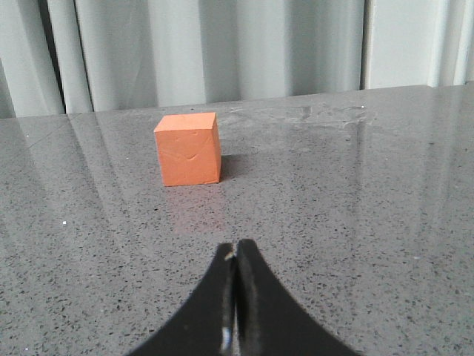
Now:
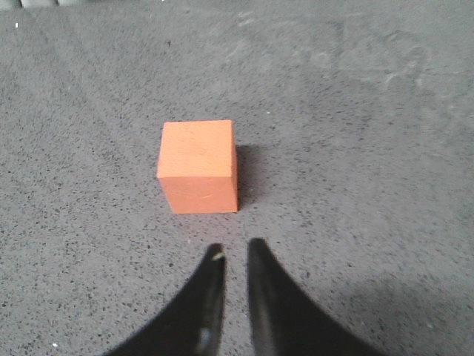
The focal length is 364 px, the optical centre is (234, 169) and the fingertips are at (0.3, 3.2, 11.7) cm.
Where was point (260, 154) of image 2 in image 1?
[241, 158]
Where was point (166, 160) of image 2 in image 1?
[162, 125]
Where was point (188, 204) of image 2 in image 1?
[176, 170]
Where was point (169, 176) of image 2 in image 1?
[162, 130]
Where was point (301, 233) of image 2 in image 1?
[273, 189]
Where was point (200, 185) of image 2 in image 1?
[187, 142]
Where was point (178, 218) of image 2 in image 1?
[167, 188]
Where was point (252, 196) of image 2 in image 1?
[232, 175]
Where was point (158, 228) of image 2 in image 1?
[149, 193]
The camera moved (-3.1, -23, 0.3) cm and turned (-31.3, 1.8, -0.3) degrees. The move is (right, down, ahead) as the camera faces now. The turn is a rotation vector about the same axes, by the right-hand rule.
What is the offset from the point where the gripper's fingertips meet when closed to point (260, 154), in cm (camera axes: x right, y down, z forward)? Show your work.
In image 1: (241, 158)
Lens distortion: small
Corrected for the turn = (241, 158) rotated by (31.3, -1.8, 0.3) degrees = (230, -68)
Parallax in y = -68 - 154 = -222 px
Pixels from centre = -68 - 169 = -237 px
Depth = (focal length * move down - pixels from centre * move ahead) / parallax = (364 * (-23) - (-237) * 0.3) / (-222) = (-8372 - (-71.1)) / (-222) = -8300.9 / (-222) = 37.4 cm
Right of the camera = (x - centre x) * depth / focal length = (260 - 234) * 37.4 / 364 = 2.7 cm
Down from the camera = (y - centre y) * depth / focal length = (154 - 169) * 37.4 / 364 = -1.5 cm
Offset = (right, down, depth) - fingertips = (2.7, -1.5, 37.4) - (0.3, 3.2, 11.7) = (2.4, -4.7, 25.7) cm
Between the fingers? no
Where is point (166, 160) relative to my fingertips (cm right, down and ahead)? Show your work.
In image 1: (162, 125)
Lens distortion: small
Corrected for the turn = (162, 125) rotated by (31.3, -1.8, 0.3) degrees = (130, -119)
Parallax in y = -119 - 160 = -279 px
Pixels from centre = -119 - 169 = -288 px
Depth = (focal length * move down - pixels from centre * move ahead) / parallax = (364 * (-23) - (-288) * 0.3) / (-279) = (-8372 - (-86.4)) / (-279) = -8285.6 / (-279) = 29.7 cm
Right of the camera = (x - centre x) * depth / focal length = (166 - 234) * 29.7 / 364 = -5.5 cm
Down from the camera = (y - centre y) * depth / focal length = (160 - 169) * 29.7 / 364 = -0.7 cm
Offset = (right, down, depth) - fingertips = (-5.5, -0.7, 29.7) - (0.3, 3.2, 11.7) = (-5.8, -3.9, 18.0) cm
Between the fingers? no
